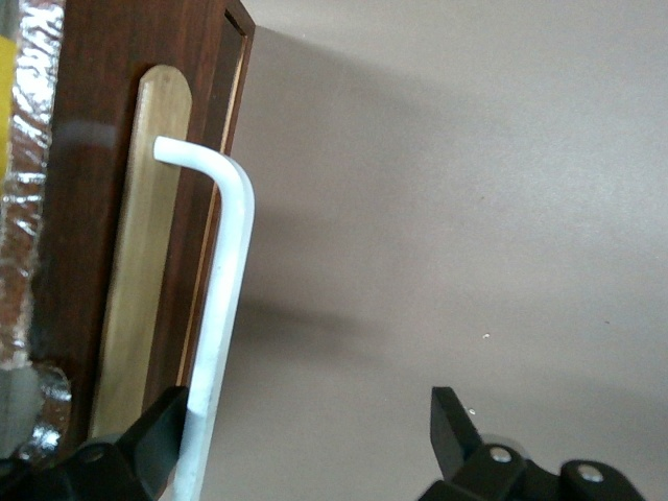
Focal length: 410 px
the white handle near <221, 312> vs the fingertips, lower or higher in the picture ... higher
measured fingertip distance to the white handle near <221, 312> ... 0.06 m
